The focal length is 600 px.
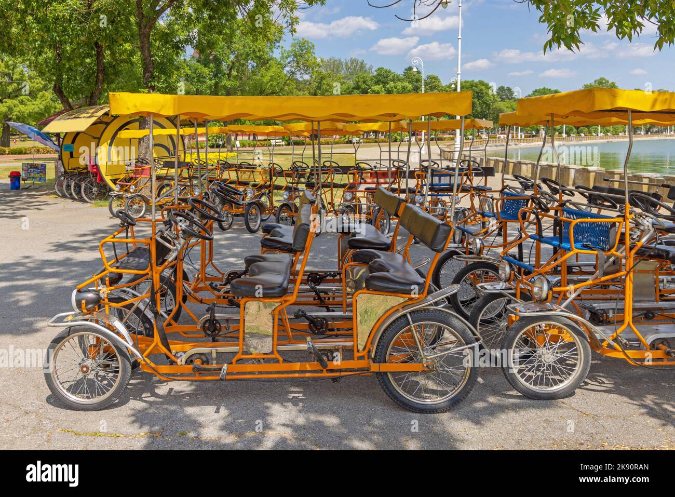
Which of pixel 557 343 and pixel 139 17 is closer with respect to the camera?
pixel 557 343

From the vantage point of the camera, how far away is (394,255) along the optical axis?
509 cm

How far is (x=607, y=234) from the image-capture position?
4828 mm

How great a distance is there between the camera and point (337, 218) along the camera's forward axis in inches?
316

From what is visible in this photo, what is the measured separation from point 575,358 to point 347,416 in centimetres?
167

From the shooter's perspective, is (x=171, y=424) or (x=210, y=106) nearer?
(x=171, y=424)

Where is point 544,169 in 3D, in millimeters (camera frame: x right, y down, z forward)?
(7845, -2985, 22562)

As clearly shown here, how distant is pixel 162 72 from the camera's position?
18.7 m

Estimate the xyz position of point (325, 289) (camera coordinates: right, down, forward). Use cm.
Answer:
(-12, 39, 568)

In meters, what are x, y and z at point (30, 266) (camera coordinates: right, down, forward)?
(-4.38, 0.25, 8.52)

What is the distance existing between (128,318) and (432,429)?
7.83 ft

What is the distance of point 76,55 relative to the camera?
58.4ft

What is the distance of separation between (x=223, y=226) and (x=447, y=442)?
857 centimetres

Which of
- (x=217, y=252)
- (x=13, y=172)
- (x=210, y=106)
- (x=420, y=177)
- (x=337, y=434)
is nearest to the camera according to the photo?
(x=337, y=434)

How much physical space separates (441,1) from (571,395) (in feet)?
15.0

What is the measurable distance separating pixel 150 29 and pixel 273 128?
6574mm

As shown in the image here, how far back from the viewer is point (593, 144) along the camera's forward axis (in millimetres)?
79438

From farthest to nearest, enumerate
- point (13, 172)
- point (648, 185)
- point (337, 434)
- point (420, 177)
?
point (13, 172) > point (648, 185) > point (420, 177) > point (337, 434)

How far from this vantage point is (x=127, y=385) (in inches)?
161

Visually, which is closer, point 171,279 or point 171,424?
point 171,424

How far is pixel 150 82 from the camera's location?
56.6ft

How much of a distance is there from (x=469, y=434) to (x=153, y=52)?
17946mm

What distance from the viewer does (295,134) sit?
15.4 metres
